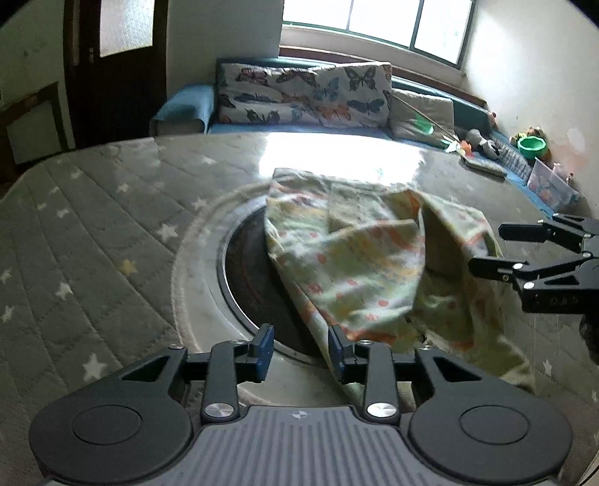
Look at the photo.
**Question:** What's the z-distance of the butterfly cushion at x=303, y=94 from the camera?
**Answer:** 151.7 cm

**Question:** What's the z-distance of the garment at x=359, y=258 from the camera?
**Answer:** 24.2 cm

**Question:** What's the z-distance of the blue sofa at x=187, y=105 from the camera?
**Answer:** 104.0 cm

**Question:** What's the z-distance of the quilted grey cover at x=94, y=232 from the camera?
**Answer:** 27.9 cm

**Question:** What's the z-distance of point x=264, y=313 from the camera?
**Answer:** 23.5 cm

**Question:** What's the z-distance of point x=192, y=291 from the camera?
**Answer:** 23.9 cm

